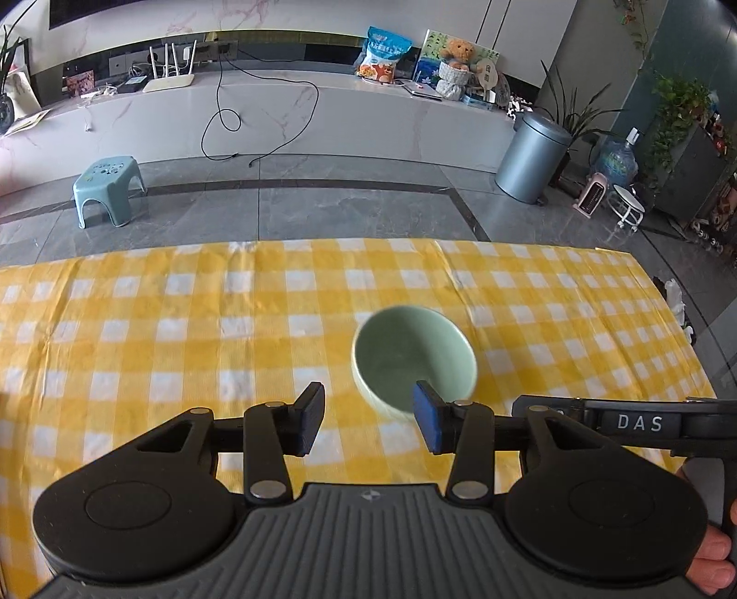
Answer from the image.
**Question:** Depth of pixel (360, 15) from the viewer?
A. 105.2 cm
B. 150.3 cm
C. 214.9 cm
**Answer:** A. 105.2 cm

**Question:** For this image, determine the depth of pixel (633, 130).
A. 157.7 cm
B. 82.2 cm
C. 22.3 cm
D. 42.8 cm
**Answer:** A. 157.7 cm

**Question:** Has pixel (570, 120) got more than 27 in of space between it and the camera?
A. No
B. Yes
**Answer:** B. Yes

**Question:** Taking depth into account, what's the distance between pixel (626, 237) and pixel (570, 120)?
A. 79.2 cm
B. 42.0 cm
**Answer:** A. 79.2 cm

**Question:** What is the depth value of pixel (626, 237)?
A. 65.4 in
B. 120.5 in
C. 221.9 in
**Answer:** A. 65.4 in

